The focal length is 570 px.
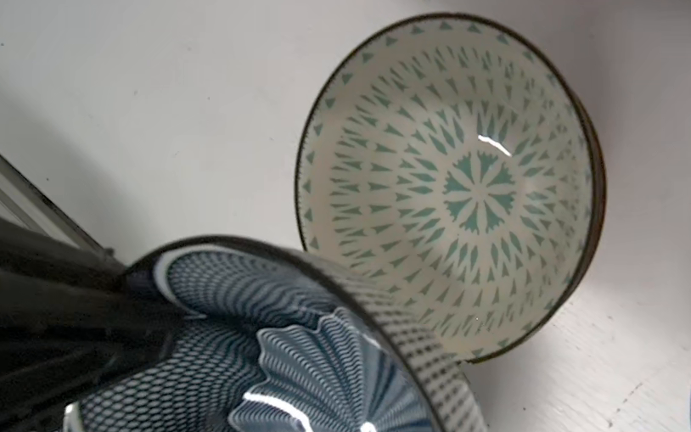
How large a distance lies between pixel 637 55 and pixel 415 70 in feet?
0.35

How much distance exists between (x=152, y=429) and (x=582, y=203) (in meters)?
0.14

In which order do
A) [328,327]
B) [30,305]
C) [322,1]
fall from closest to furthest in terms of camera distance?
1. [30,305]
2. [328,327]
3. [322,1]

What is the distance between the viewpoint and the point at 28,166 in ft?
1.60

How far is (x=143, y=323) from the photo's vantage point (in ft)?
0.45

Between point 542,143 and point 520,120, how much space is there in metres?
0.01

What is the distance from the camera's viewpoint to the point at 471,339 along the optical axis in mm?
205

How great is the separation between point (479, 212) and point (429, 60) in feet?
0.21

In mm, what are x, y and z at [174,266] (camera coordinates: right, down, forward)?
(-35, 11, 131)

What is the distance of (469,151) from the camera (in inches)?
9.60

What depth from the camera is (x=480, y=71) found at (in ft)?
0.71

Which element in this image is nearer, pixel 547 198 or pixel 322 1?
pixel 547 198

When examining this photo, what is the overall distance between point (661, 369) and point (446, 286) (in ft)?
0.36

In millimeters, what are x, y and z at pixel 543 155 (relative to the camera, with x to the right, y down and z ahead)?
(81, -23, 221)

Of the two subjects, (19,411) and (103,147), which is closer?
(19,411)

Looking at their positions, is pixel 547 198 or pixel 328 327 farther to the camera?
pixel 547 198

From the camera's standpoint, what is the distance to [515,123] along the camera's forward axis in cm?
22.7

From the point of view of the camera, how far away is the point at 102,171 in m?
0.44

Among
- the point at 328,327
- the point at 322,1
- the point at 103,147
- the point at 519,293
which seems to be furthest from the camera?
the point at 103,147

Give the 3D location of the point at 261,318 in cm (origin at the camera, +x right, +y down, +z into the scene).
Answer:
(-1.9, 2.5, 14.9)

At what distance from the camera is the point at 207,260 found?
0.13 metres

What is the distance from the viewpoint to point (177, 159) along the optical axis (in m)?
0.40

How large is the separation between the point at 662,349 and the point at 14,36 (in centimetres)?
49.3
